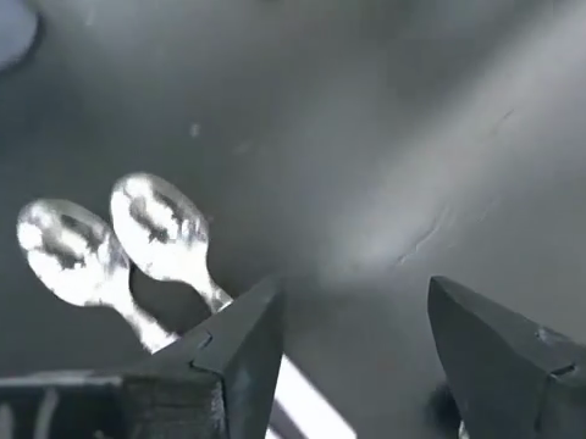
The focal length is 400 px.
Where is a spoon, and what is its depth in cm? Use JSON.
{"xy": [70, 245], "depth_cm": 17.3}
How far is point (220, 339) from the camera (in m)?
0.068
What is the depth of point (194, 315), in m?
0.192
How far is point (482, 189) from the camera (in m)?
0.221
